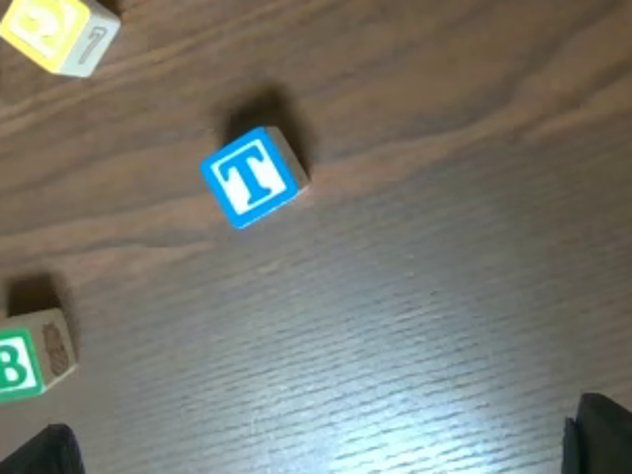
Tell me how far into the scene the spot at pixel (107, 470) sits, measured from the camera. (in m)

0.325 m.

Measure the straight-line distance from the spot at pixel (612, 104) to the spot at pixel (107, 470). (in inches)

11.0 in.

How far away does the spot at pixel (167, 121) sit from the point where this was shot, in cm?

29.2 cm.

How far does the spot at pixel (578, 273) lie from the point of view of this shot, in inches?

11.0 in.

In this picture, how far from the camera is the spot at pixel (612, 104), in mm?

267 mm.

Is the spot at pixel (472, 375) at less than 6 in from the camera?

No.

